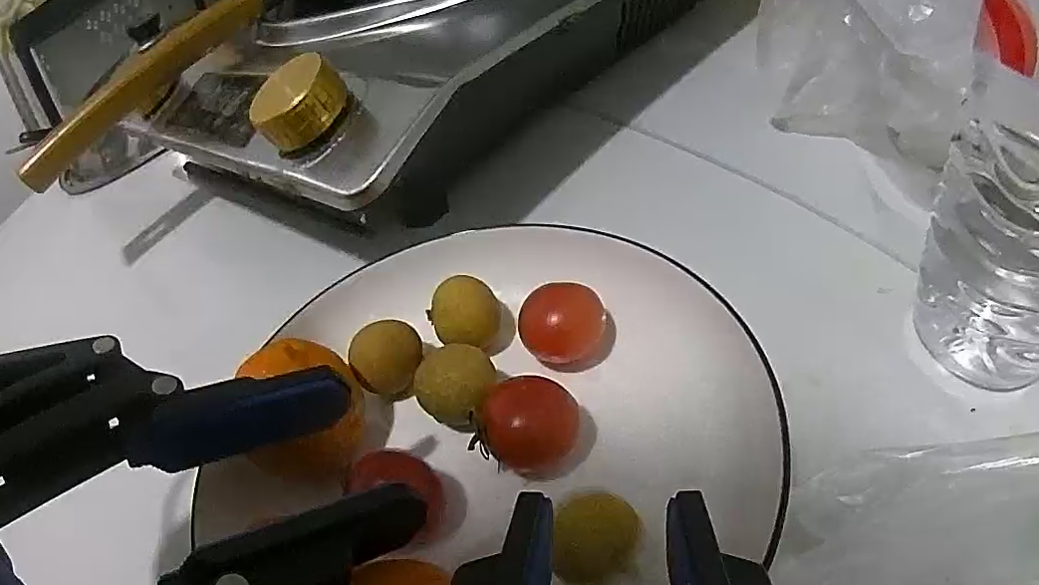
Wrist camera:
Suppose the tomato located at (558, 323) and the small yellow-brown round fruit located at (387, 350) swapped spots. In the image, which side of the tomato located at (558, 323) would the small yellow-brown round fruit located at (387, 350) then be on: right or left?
Right
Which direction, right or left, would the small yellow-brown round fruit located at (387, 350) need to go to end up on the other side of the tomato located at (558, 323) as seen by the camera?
Right
